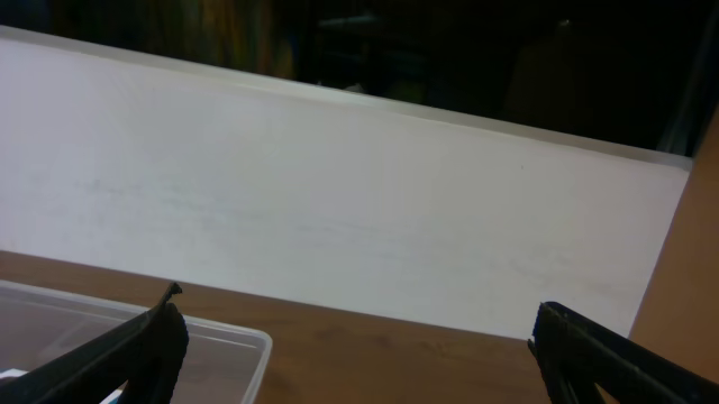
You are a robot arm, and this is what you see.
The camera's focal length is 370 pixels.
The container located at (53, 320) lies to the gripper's left.
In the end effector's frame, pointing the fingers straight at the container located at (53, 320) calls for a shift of 30.8 cm left and 19.1 cm down.
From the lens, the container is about 36.5 cm away.
